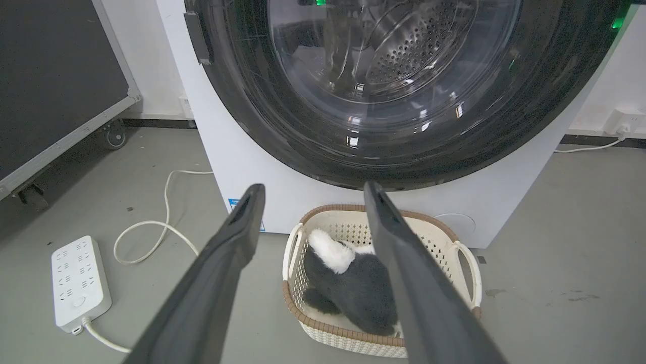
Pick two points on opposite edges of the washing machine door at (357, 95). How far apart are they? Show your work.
Real span ~ 46.7 cm
Edges: (218, 95), (576, 95)
Span in pixels = 576 - 218 = 358 px
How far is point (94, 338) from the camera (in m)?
0.472
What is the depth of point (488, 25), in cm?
31.6
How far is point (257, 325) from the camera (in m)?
0.483
